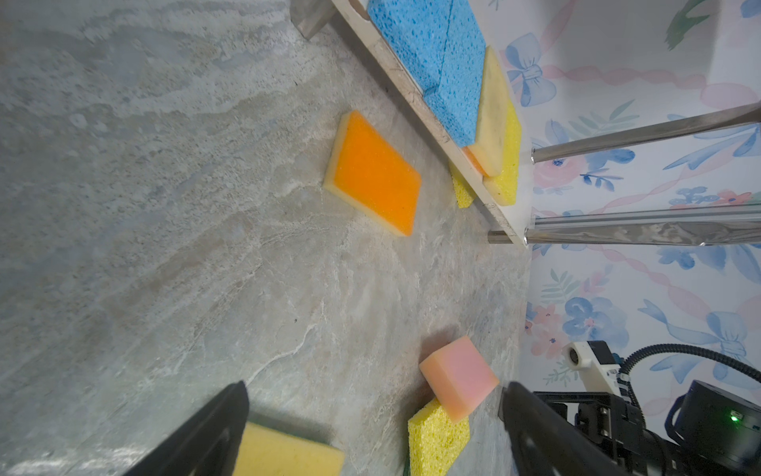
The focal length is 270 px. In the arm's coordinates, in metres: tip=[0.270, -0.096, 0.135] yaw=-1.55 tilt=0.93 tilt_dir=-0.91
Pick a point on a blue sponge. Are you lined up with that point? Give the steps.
Blue sponge: pixel (410, 22)
Where the gripper would land if it went straight down: (233, 331)
Offset right in the picture: about 0.088 m
Offset up in the picture: about 0.206 m
Picture right, in the arm's axes = (cos(yaw), sin(yaw)) = (cos(-1.55), sin(-1.55)) = (0.021, -1.000)
Picture up, in the arm's axes = (-sin(yaw), cos(yaw)) = (1.000, 0.021)
Move = offset right * picture right + offset up * picture up = 0.088 * (0.021, -1.000) + 0.206 * (1.000, 0.021) = (0.208, -0.084) m
Goal = tip + move = (0.270, -0.096) + (0.208, -0.084) = (0.478, -0.180) m
Length of the move = sqrt(0.208^2 + (-0.084)^2) = 0.224 m
Lined up (within 0.02 m)? 0.224 >= 0.02, so no
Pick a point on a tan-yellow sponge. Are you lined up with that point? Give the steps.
Tan-yellow sponge: pixel (440, 438)
Where the gripper would land if it went straight down: (233, 331)
Offset right in the picture: about 0.220 m
Offset up in the picture: about -0.156 m
Picture right, in the arm's axes = (cos(yaw), sin(yaw)) = (cos(-1.55), sin(-1.55)) = (0.021, -1.000)
Picture up, in the arm's axes = (-sin(yaw), cos(yaw)) = (1.000, 0.021)
Move = offset right * picture right + offset up * picture up = 0.220 * (0.021, -1.000) + (-0.156) * (1.000, 0.021) = (-0.151, -0.223) m
Goal = tip + move = (0.270, -0.096) + (-0.151, -0.223) = (0.119, -0.319) m
Length of the move = sqrt((-0.151)^2 + (-0.223)^2) = 0.269 m
Lined up (within 0.02 m)? 0.269 >= 0.02, so no
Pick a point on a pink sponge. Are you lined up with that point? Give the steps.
Pink sponge: pixel (461, 377)
Where the gripper would land if it went straight down: (233, 331)
Offset right in the picture: about 0.248 m
Offset up in the picture: about -0.094 m
Picture right, in the arm's axes = (cos(yaw), sin(yaw)) = (cos(-1.55), sin(-1.55)) = (0.021, -1.000)
Picture up, in the arm's axes = (-sin(yaw), cos(yaw)) = (1.000, 0.021)
Move = offset right * picture right + offset up * picture up = 0.248 * (0.021, -1.000) + (-0.094) * (1.000, 0.021) = (-0.089, -0.250) m
Goal = tip + move = (0.270, -0.096) + (-0.089, -0.250) = (0.181, -0.346) m
Length of the move = sqrt((-0.089)^2 + (-0.250)^2) = 0.265 m
Lined up (within 0.02 m)? 0.265 >= 0.02, so no
